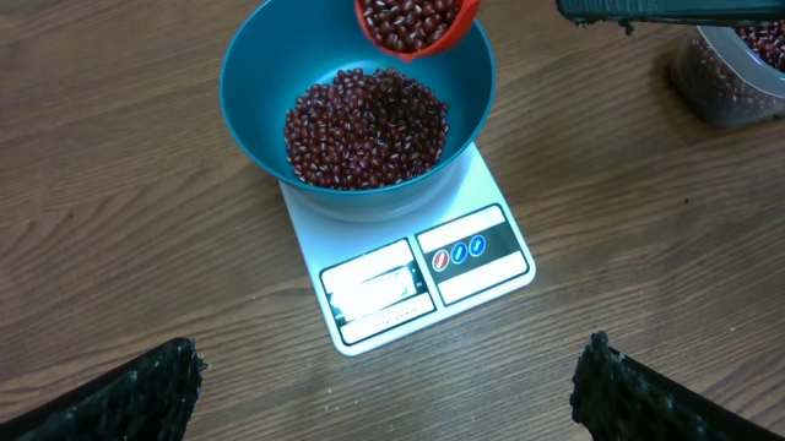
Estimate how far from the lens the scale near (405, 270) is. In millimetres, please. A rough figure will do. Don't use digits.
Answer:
Two hundred eighty-one millimetres.
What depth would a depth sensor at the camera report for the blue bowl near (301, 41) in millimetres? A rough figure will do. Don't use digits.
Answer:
Two hundred ninety-one millimetres.
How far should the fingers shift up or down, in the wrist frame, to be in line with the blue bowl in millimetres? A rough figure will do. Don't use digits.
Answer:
Up sixty-three millimetres.
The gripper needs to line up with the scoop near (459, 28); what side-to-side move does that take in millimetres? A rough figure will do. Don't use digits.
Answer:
Right thirty-two millimetres.
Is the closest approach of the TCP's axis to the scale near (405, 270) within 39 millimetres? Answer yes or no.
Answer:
No.
